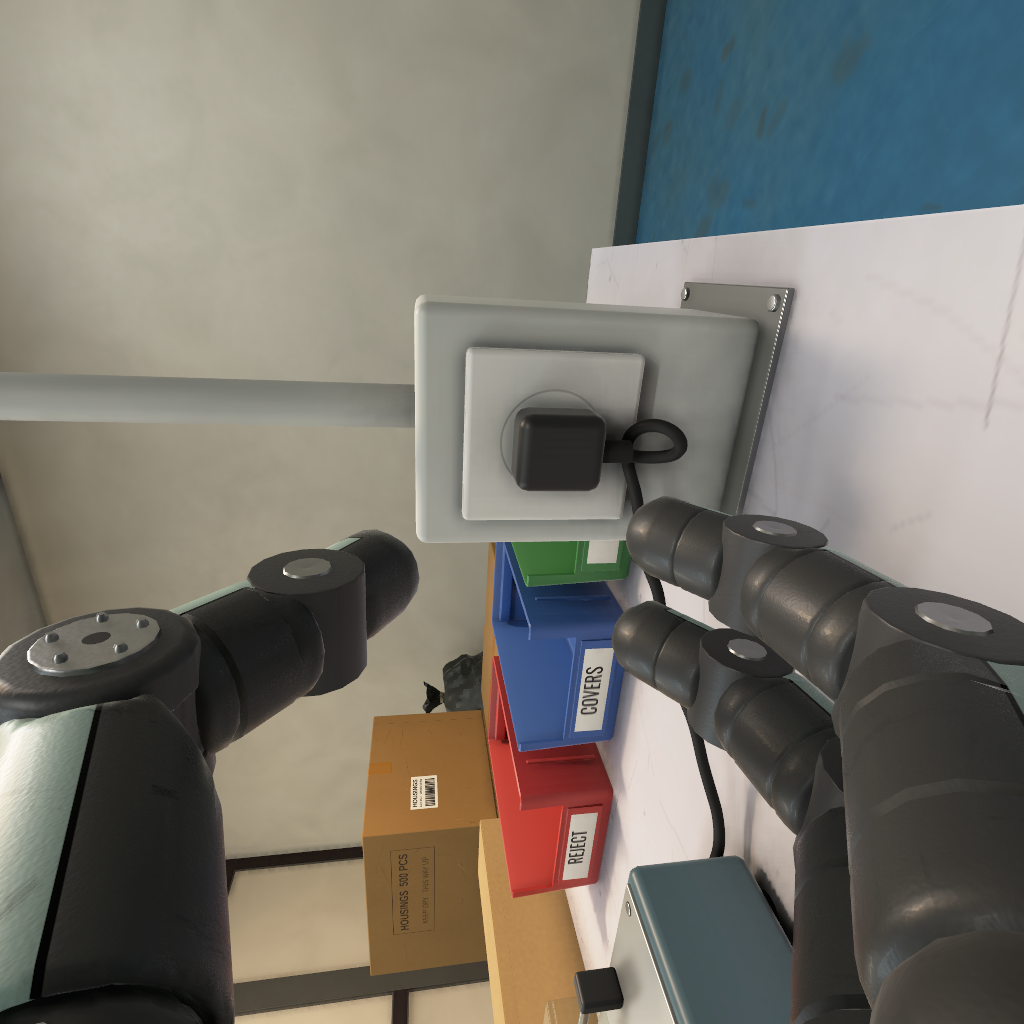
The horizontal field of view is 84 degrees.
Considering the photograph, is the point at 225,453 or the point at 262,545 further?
the point at 262,545

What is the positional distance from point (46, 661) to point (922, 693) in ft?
0.381

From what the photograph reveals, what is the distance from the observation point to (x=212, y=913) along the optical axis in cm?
5.8

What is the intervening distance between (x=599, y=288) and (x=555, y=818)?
0.544m

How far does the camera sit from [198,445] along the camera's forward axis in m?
2.515

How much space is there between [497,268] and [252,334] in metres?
1.065

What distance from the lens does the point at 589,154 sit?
230.0 centimetres

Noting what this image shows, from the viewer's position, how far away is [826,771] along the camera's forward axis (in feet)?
0.316

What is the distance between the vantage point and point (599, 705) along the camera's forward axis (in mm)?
476

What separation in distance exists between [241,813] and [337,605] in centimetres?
403.9

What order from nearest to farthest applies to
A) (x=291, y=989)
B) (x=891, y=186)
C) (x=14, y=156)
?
(x=891, y=186), (x=14, y=156), (x=291, y=989)

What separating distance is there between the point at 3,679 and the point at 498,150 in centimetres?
261.0

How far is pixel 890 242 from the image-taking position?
20.5cm

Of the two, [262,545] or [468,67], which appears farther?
[262,545]

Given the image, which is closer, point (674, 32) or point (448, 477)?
point (448, 477)

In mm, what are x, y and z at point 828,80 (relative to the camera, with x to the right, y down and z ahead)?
(723, -985, 1296)

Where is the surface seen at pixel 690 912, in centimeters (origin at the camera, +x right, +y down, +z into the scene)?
(8.1, 18.3, 25.9)

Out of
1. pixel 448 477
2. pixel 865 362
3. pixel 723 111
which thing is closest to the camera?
pixel 865 362

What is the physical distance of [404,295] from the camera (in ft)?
7.880

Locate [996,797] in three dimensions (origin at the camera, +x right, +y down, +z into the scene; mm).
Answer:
(44, 26, 51)

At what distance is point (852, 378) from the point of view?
0.732 ft

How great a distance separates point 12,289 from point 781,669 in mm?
2992

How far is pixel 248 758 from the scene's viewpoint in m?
3.231
